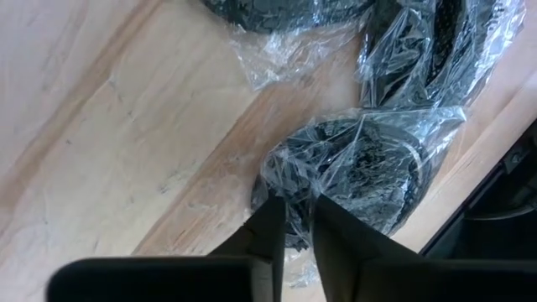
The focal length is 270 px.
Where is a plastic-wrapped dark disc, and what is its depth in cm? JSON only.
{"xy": [353, 159], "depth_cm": 11.4}
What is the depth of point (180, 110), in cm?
9.8
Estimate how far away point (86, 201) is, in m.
0.098
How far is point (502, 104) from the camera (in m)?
0.171
